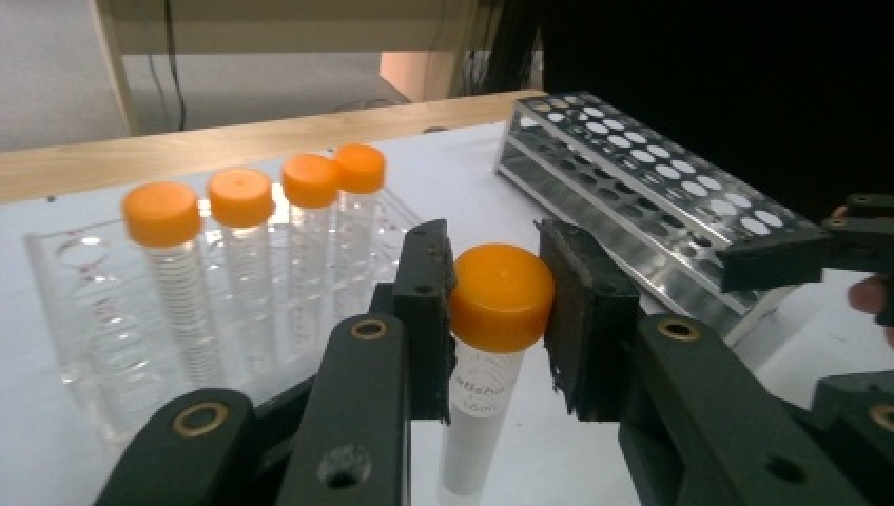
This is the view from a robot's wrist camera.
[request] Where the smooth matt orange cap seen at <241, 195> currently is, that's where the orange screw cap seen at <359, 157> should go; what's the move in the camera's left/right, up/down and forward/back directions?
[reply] Left: 3.3 cm, then down: 1.9 cm, then back: 3.1 cm
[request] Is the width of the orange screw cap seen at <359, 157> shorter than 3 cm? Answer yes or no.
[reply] Yes
